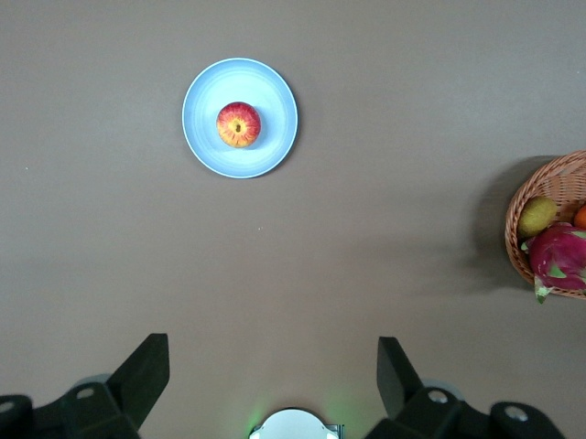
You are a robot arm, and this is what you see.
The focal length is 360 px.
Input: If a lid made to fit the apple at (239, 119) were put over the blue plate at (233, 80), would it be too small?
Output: yes
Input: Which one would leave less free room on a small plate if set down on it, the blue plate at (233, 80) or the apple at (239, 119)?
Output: the blue plate
